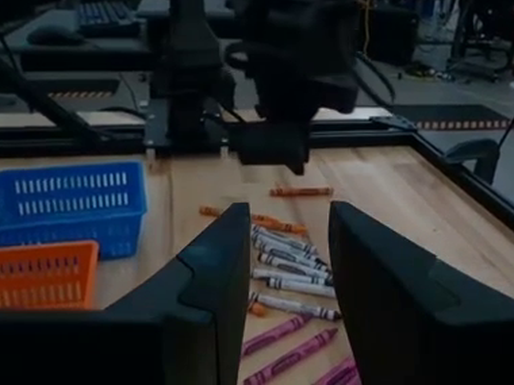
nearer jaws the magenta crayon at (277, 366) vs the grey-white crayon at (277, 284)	The magenta crayon
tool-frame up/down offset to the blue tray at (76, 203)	Down: 18.0 cm
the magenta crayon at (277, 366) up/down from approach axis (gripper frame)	Down: 21.2 cm
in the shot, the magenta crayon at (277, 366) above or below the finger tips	Below
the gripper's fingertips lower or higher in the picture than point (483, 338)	Higher
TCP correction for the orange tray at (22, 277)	Left: 19.4 cm; down: 17.2 cm
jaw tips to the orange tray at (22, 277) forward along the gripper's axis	20.0 cm
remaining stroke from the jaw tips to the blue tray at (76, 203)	34.3 cm
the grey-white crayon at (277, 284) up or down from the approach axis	Down
